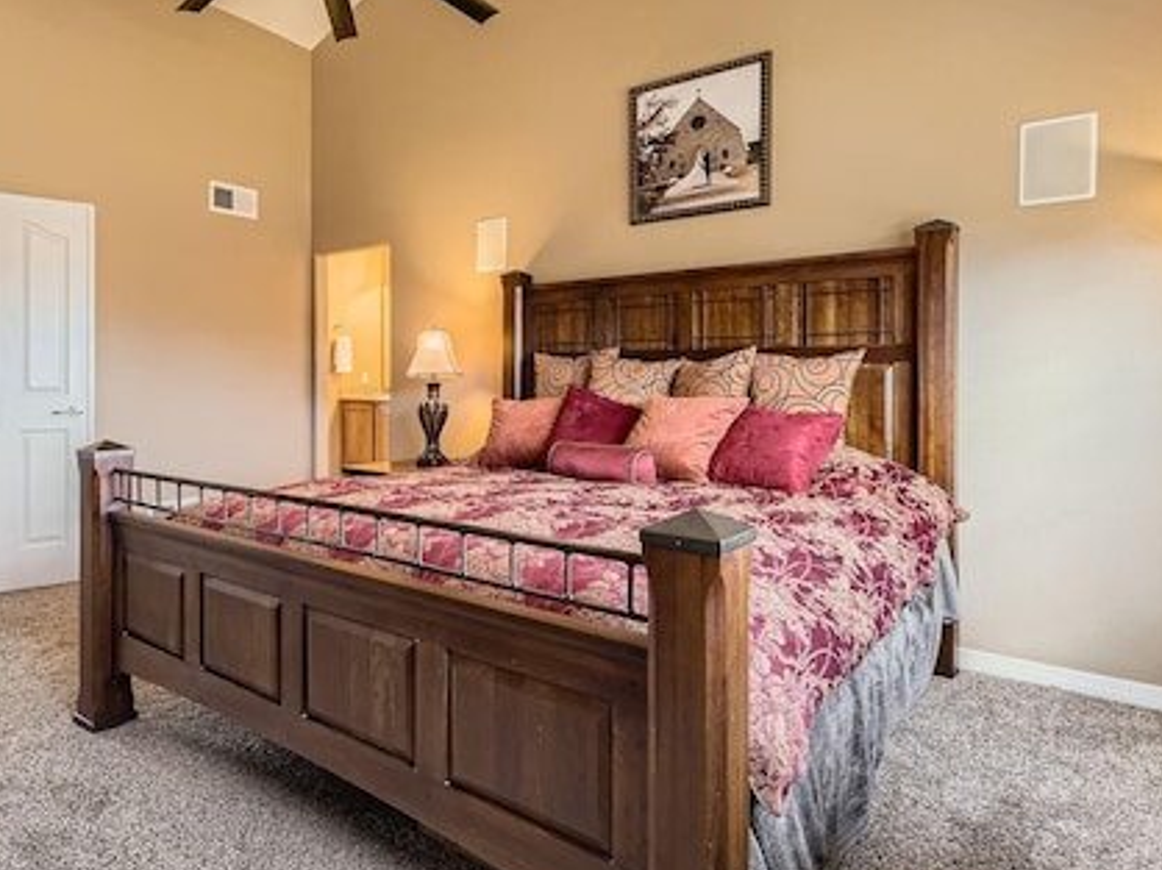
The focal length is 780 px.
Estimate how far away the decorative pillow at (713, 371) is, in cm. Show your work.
Edges: (676, 373), (752, 375)
Real span: about 32.4 cm
Span in pixels = sqrt((752 - 676)^2 + (375 - 373)^2) = 76 px
Distance from the camera = focal length * real span / span in pixels = 780 * 32.4 / 76 = 332.5 cm
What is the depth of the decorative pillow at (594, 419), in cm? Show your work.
Edges: (556, 415), (640, 415)
Real span: about 35.6 cm
Span in pixels = 640 - 556 = 84 px
Distance from the camera = focal length * real span / span in pixels = 780 * 35.6 / 84 = 330.6 cm
